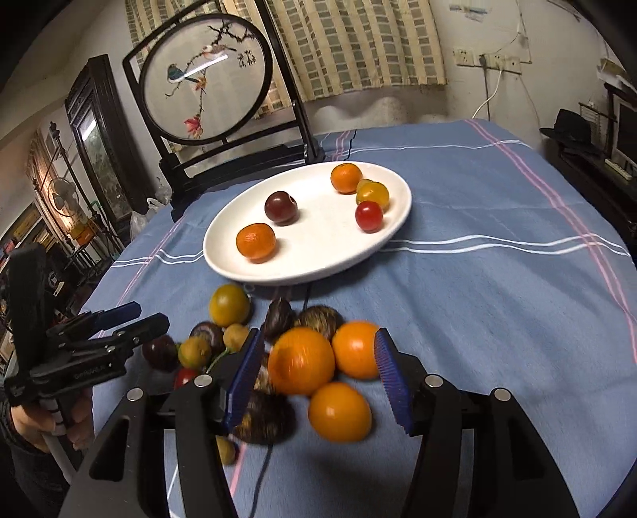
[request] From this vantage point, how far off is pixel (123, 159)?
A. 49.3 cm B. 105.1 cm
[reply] B
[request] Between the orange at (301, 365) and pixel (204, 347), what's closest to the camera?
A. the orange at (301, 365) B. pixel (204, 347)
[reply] A
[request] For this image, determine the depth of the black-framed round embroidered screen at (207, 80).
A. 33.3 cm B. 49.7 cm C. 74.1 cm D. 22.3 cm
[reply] A
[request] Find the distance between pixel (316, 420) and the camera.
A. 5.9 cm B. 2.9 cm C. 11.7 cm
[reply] C
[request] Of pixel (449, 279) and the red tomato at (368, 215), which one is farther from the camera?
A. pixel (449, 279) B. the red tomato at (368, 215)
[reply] B
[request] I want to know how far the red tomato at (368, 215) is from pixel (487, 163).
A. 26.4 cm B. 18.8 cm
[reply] A
